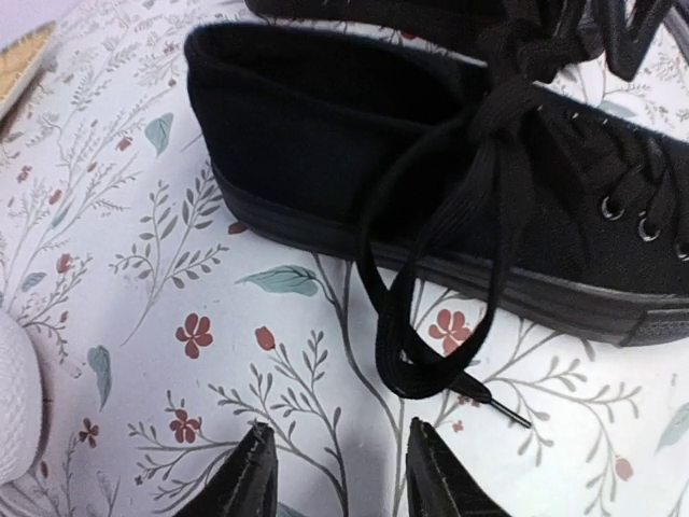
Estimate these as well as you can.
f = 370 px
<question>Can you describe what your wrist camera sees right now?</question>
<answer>A black shoe with its lace tied in a loopy bow lies on a pale surface printed with red flowers, stems and leaves. Another black item is partly visible behind it, and a white rounded object sits at the left edge. The two dark tips of my gripper show at the bottom.</answer>
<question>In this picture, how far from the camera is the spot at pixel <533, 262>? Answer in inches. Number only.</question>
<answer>3.9</answer>
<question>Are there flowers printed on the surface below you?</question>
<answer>Yes, red ones.</answer>
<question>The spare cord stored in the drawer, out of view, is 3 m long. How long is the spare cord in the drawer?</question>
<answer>3 m</answer>
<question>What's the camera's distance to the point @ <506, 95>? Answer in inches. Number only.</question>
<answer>3.1</answer>
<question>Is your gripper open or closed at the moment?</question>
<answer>It is open, with a gap between the fingers.</answer>
